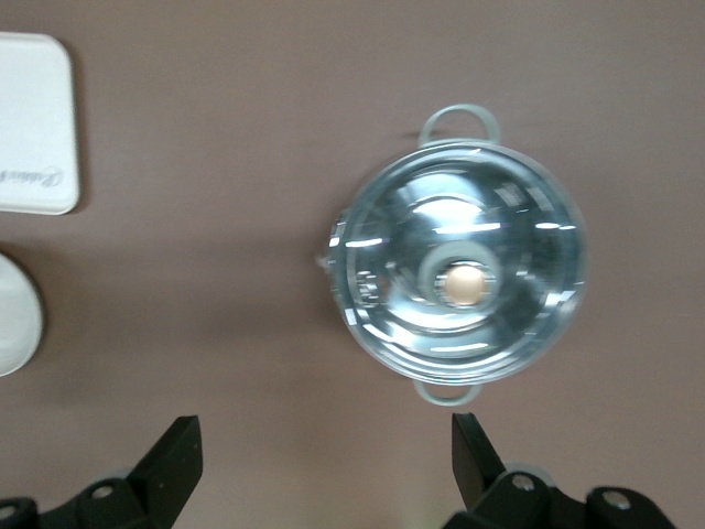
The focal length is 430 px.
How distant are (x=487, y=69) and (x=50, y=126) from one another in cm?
55.2

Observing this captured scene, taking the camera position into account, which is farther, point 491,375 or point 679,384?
point 679,384

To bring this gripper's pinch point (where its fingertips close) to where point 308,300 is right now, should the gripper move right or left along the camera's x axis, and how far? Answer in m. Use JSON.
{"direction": "left", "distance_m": 0.051}

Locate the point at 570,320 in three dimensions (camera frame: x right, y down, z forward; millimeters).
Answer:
(277, 69, 546)

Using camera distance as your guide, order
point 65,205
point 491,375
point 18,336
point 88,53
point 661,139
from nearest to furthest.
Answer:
point 491,375
point 661,139
point 88,53
point 65,205
point 18,336

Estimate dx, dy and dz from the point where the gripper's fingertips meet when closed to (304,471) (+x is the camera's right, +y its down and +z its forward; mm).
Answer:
(-64, 241, 460)

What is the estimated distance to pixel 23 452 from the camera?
0.657 metres

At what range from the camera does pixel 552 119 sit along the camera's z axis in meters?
0.498

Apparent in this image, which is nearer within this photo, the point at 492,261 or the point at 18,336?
the point at 492,261

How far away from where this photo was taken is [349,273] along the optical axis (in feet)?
1.509

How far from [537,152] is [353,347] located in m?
0.338

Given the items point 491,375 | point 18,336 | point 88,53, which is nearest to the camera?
point 491,375

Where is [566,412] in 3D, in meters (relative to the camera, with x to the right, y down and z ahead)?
(0.286, 0.198, 0.572)

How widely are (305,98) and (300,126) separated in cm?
3.3

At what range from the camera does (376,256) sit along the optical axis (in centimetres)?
49.5

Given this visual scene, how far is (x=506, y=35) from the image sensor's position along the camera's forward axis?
1.587 ft

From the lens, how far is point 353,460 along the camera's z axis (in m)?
0.614

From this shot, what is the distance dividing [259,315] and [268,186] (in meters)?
0.173

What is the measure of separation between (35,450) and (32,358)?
0.154 m

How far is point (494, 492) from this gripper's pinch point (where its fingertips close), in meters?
0.076

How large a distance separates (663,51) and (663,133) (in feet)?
0.294

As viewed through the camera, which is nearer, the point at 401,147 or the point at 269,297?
the point at 401,147

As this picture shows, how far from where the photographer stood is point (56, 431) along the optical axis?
645mm

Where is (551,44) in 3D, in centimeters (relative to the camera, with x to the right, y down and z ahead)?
(22.4, -25.3, 48.2)

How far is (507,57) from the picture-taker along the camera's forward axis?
0.488 m

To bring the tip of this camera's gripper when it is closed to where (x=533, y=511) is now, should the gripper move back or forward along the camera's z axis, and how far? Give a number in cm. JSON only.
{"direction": "back", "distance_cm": 7.0}

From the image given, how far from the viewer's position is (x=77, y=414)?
63.6 centimetres
